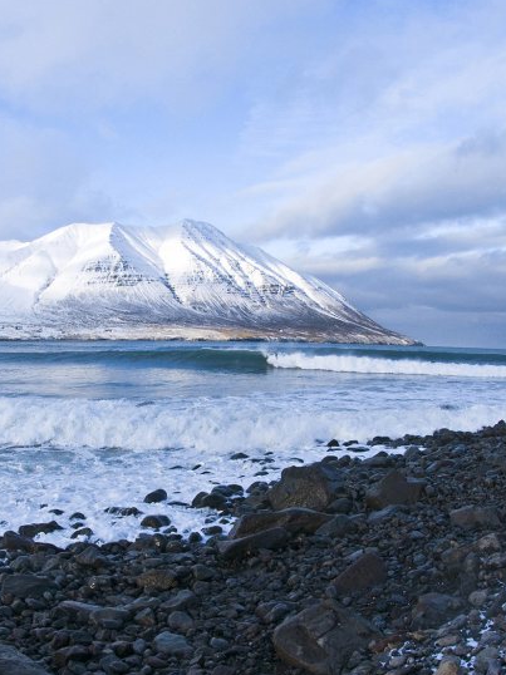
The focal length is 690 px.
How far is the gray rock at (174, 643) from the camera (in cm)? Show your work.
Opposite edges: (152, 642), (191, 647)
True span ≈ 30.0 cm
Span in pixels = √((191 − 152)² + (647 − 642)²) = 39 px
Distance from the camera = focal length × true span ÷ span in pixels = 690 × 30.0 ÷ 39 = 530.8 cm
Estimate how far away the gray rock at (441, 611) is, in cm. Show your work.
Opposite edges: (412, 610), (463, 610)
True span ≈ 36.9 cm
Span in pixels = 463 − 412 = 51 px
Distance from the camera = focal length × true span ÷ span in pixels = 690 × 36.9 ÷ 51 = 499.2 cm
